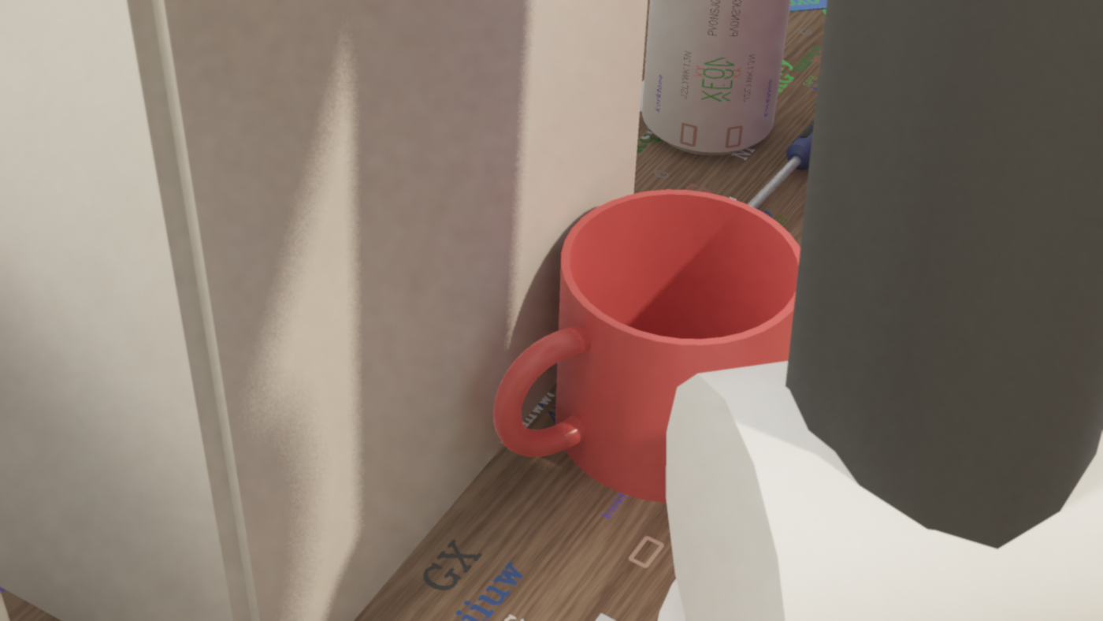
how far away is the surface at 225,287 from the camera in this shot
A rough figure will do. Spell it out.
Answer:
three hundred ninety-nine millimetres
Please tell me the depth of the mug at 658,290 as seen from the camera. A rough figure will do. Spell it out.
Answer:
six hundred twenty-nine millimetres
What depth would a depth sensor at the camera report for the surface at 87,476? A rough figure will do. Spell it out.
Answer:
four hundred sixty-seven millimetres
Between the surface at 225,287 and the mug at 658,290, how far is it? A rough figure will do. Spell it out.
Answer:
two hundred sixty-two millimetres
Estimate depth: the surface at 722,424. A rough figure will do. Spell it out.
Answer:
four hundred nineteen millimetres
What depth would a depth sensor at the camera report for the surface at 7,128? A rough figure will do. Spell it out.
Answer:
three hundred eighty-four millimetres
Depth estimate for the surface at 1075,285, please. A rough figure will do. Spell it out.
Answer:
three hundred fifty-five millimetres
